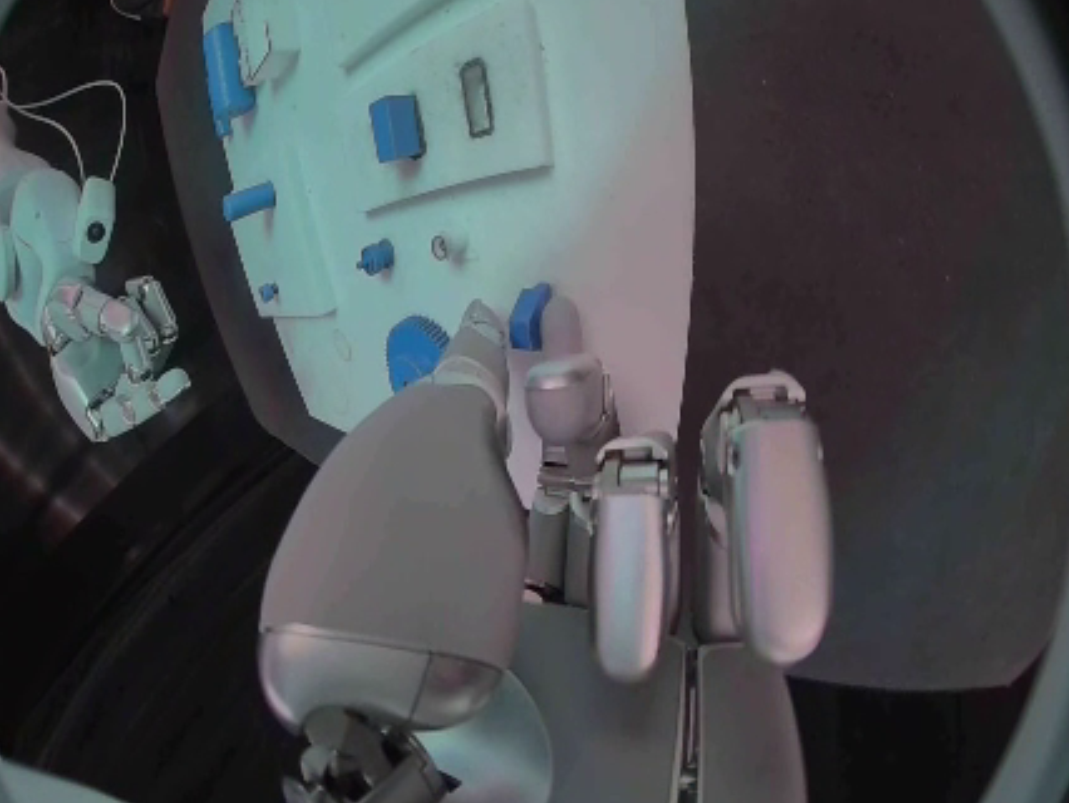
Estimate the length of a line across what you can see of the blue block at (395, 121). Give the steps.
Real size ≈ 2.4 cm
Edges: (391, 95), (402, 160)
Apparent size = sqrt((402 - 391)^2 + (160 - 95)^2) = 66 px
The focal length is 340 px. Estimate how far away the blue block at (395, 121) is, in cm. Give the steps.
Distance = focal length * real size / apparent size = 340 * 2.4 / 66 = 12.4 cm
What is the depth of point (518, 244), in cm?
15.1
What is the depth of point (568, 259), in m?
0.143
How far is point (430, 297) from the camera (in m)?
0.193
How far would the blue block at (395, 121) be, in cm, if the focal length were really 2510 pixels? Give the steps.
Distance = focal length * real size / apparent size = 2510 * 2.4 / 66 = 91.3 cm
